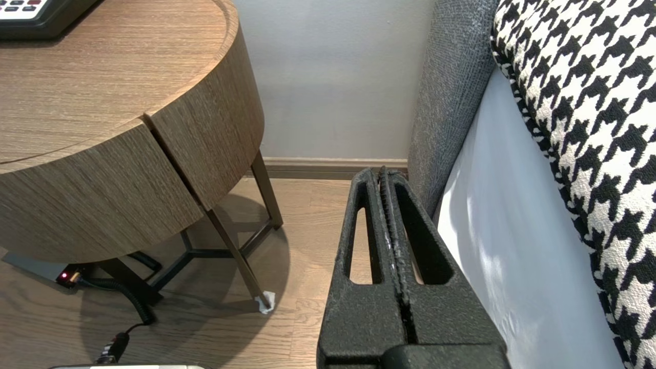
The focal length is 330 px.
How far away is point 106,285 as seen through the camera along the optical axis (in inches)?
30.20

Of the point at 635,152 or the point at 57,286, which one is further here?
the point at 57,286

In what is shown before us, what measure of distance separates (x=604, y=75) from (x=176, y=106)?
0.307 meters

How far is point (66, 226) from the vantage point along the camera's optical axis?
318mm

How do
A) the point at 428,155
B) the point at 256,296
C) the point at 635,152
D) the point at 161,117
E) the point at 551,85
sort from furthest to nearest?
the point at 256,296 > the point at 428,155 > the point at 161,117 > the point at 551,85 > the point at 635,152

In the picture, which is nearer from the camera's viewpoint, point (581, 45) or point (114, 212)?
point (581, 45)

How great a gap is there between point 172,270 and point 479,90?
75.3 centimetres

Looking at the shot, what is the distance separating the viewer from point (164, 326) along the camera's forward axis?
72.8 centimetres

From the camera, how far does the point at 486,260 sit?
11.33 inches

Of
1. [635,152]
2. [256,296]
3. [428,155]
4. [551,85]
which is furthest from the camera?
[256,296]

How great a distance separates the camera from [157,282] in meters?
0.764

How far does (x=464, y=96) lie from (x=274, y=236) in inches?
23.81

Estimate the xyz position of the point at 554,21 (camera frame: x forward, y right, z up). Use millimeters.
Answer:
(194, 134, 97)

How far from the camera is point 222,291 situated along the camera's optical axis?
769 mm

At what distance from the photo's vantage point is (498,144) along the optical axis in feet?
0.942

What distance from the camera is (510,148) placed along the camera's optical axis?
265mm

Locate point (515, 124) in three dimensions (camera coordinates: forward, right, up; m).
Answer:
(0.265, 0.151, 0.050)

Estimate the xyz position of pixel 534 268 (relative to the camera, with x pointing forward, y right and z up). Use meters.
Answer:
(0.229, 0.144, -0.058)

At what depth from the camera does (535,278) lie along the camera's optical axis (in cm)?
22.8

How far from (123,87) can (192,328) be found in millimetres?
593

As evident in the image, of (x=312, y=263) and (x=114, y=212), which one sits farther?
(x=312, y=263)

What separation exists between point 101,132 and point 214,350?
1.882 ft

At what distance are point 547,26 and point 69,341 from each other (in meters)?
1.020
